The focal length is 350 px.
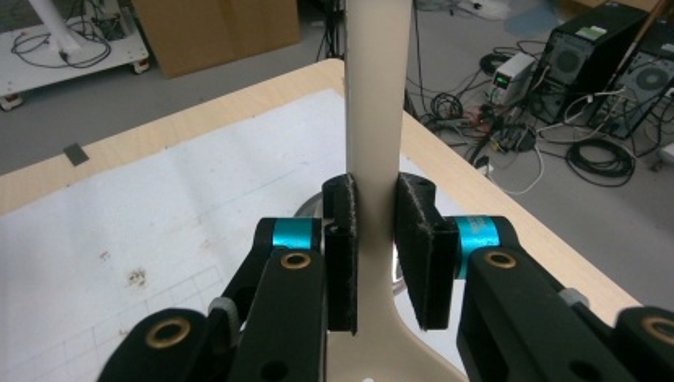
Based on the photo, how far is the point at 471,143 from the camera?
56.33 inches

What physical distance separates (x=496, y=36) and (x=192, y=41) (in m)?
1.65

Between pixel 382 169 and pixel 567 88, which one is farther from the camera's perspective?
pixel 567 88

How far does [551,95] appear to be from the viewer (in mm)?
1418

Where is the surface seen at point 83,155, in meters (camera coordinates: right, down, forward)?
(-0.358, -0.051, 0.497)

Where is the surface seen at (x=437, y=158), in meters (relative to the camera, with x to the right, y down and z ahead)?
(0.132, -0.043, 0.465)

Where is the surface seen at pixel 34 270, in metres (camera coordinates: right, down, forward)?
(-0.314, 0.083, 0.365)

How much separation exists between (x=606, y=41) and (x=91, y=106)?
6.993ft

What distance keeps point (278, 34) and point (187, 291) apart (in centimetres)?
178.2

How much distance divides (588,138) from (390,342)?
163.4cm

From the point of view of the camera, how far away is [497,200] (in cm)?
42.0

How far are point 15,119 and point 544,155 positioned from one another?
2265 mm

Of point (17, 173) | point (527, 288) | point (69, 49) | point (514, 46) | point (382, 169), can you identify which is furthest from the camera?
point (514, 46)

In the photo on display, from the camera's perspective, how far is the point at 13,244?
38.7 centimetres

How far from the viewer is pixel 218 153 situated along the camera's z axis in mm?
470

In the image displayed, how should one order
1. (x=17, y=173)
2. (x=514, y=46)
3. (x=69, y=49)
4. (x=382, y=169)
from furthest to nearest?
1. (x=514, y=46)
2. (x=69, y=49)
3. (x=17, y=173)
4. (x=382, y=169)

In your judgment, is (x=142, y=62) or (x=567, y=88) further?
(x=142, y=62)

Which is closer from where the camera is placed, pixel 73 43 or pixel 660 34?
pixel 660 34

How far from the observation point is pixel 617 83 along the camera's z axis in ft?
4.30

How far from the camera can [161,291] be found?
0.35 m

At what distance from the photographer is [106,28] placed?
1.79 metres

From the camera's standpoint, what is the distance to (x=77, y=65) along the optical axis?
166.6 centimetres

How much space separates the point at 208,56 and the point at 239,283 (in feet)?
6.37
